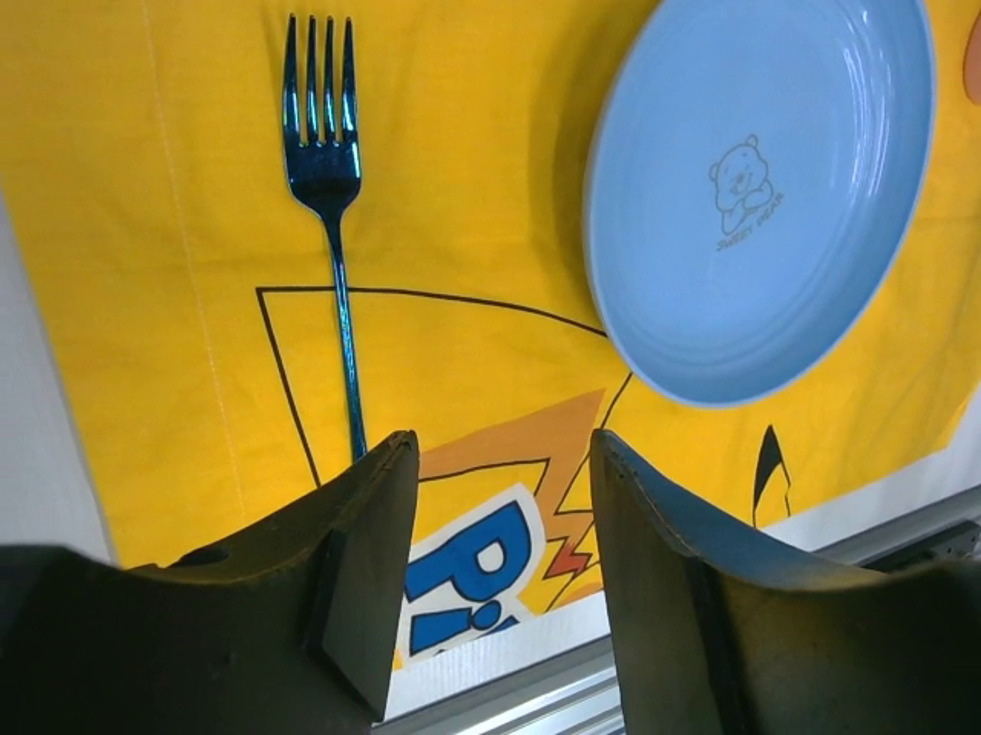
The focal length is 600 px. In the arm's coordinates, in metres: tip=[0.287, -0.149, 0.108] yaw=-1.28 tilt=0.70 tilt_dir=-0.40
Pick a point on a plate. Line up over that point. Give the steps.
Plate: at (761, 152)
Spot straight below the gripper: (390, 345)
Gap right in the image ≈ 0.177 m
Gap up in the image ≈ 0.067 m
Image right, in the arm's axes = (cos(yaw), sin(yaw)) = (cos(-1.28), sin(-1.28)) = (0.287, -0.958)
Image up, in the arm's axes = (-sin(yaw), cos(yaw)) = (0.958, 0.287)
Move = gap right × image right + gap up × image up = 0.177 × (0.287, -0.958) + 0.067 × (0.958, 0.287) = (0.115, -0.150) m
Goal = tip + move = (0.287, -0.149) + (0.115, -0.150) = (0.402, -0.299) m
Length of the move = √(0.115² + (-0.150)²) = 0.189 m
Already lined up (within 0.02 m)? 0.189 ≥ 0.02, so no
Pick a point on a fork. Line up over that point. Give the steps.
Fork: at (322, 156)
Spot straight below the gripper: (390, 345)
Gap right in the image ≈ -0.019 m
Gap up in the image ≈ 0.068 m
Image right, in the arm's axes = (cos(yaw), sin(yaw)) = (cos(-1.28), sin(-1.28)) = (0.287, -0.958)
Image up, in the arm's axes = (-sin(yaw), cos(yaw)) = (0.958, 0.287)
Move = gap right × image right + gap up × image up = -0.019 × (0.287, -0.958) + 0.068 × (0.958, 0.287) = (0.060, 0.038) m
Goal = tip + move = (0.287, -0.149) + (0.060, 0.038) = (0.347, -0.111) m
Length of the move = √(0.060² + 0.038²) = 0.071 m
Already lined up (within 0.02 m)? 0.071 ≥ 0.02, so no
